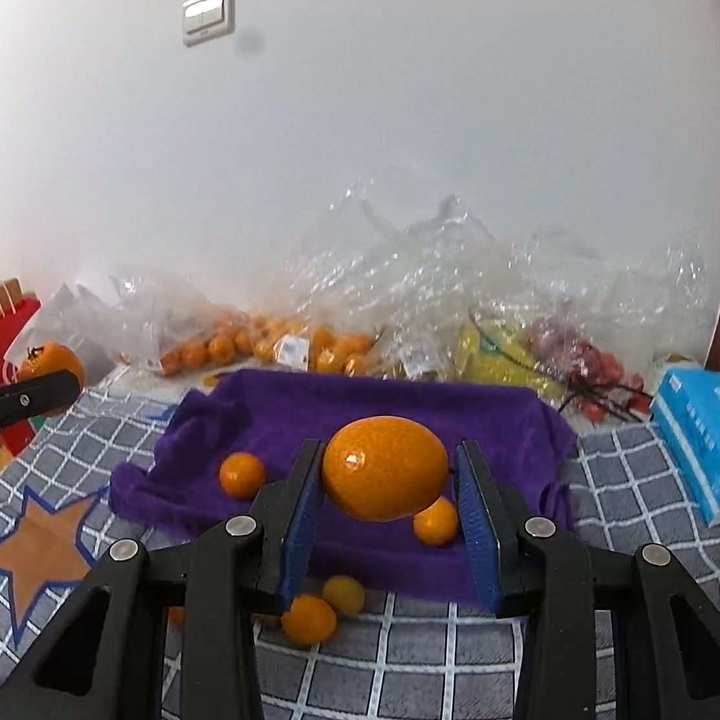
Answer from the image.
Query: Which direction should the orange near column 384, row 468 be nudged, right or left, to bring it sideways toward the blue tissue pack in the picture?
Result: Right
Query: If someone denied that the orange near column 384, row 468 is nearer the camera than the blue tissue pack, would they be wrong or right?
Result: Wrong
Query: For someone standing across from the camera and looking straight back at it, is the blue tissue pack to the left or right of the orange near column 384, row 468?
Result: Left
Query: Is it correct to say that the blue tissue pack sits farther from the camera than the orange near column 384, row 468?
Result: Yes
